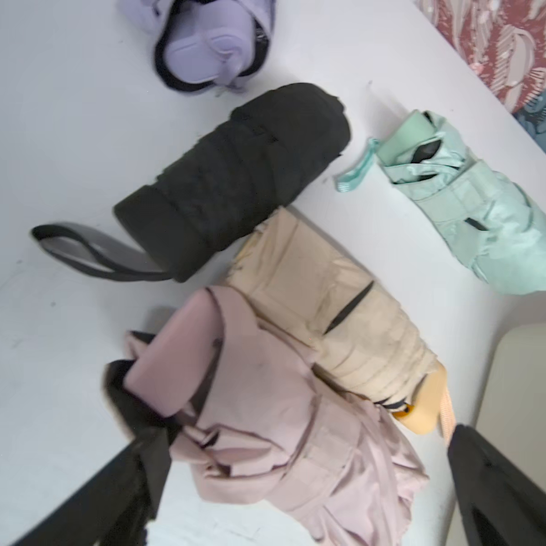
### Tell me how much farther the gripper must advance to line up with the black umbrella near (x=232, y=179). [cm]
11.9 cm

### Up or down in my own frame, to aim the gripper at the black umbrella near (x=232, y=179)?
up

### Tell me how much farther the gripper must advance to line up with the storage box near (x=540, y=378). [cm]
11.0 cm

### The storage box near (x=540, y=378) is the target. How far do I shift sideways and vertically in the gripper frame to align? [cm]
right: 17.7 cm, then down: 8.9 cm

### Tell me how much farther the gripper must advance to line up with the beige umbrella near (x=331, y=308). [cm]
9.0 cm

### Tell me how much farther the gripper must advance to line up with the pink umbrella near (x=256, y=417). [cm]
3.1 cm

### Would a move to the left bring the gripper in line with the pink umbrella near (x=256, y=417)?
yes

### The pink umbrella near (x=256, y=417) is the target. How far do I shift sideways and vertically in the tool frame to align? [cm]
left: 2.4 cm, then down: 2.9 cm

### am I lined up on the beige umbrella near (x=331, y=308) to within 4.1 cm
yes

